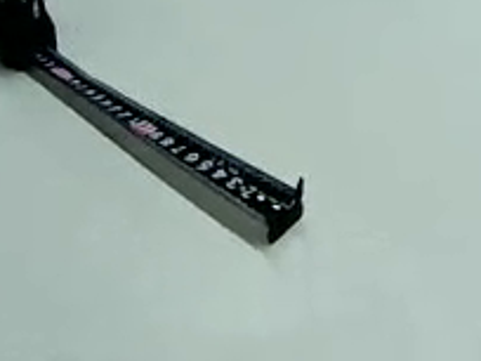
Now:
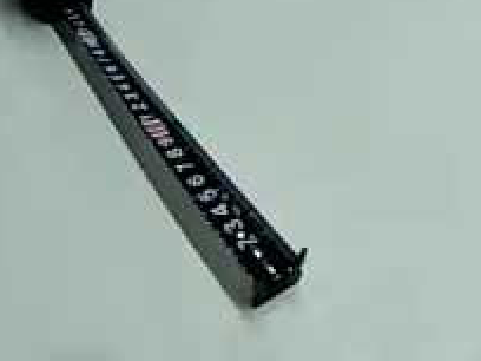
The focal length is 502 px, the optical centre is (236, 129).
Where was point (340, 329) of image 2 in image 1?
[348, 248]
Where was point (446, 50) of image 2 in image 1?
[377, 26]
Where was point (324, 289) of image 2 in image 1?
[324, 220]
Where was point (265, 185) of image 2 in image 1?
[249, 153]
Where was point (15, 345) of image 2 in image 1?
[58, 329]
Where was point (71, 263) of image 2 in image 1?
[94, 248]
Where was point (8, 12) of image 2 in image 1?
out of view
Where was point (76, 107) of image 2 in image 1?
[65, 128]
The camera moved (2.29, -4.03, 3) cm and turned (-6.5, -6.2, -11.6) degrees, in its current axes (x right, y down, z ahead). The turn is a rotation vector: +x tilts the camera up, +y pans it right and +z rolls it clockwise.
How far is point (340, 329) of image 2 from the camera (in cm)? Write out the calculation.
In image 1: (348, 248)
Lens distortion: too large to triangulate
Depth by eye: about 19.0 cm
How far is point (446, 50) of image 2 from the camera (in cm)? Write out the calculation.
In image 1: (377, 26)
Lens distortion: too large to triangulate
Depth by eye: about 33.0 cm
